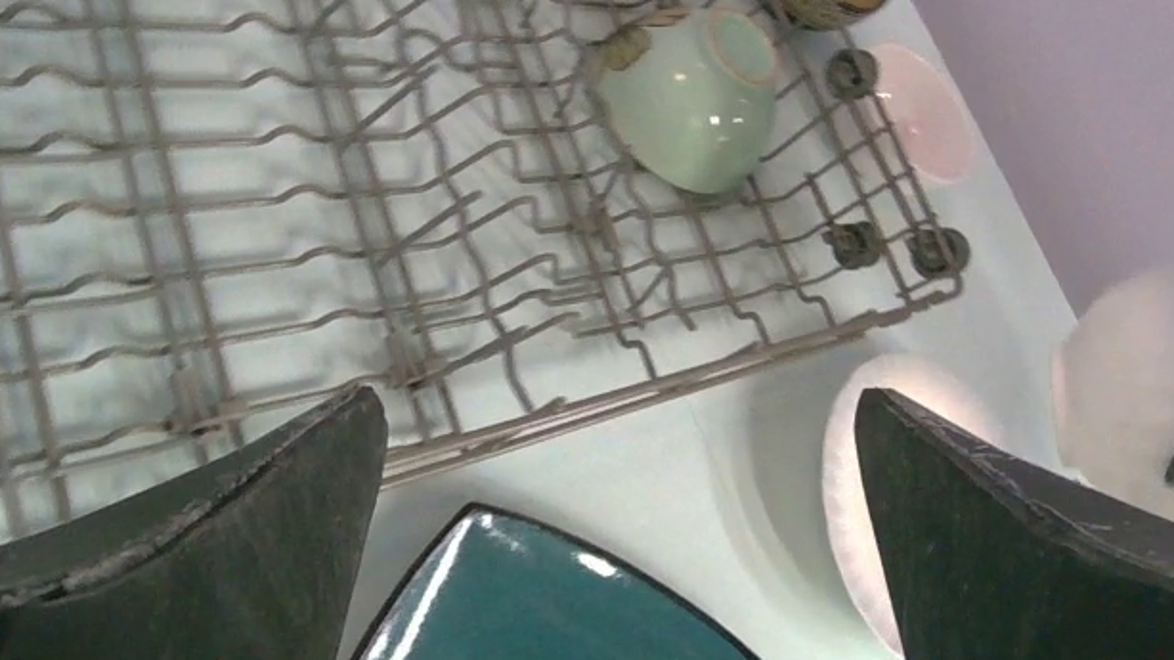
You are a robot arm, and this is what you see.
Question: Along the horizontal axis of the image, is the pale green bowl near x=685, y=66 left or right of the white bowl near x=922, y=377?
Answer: Left

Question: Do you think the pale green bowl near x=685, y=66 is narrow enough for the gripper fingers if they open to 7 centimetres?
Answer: No

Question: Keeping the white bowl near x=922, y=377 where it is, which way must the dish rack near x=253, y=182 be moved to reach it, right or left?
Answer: Right

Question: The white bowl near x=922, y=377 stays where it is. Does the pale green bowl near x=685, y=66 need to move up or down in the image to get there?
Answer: Down

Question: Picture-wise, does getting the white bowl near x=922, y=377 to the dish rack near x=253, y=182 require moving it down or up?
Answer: Up

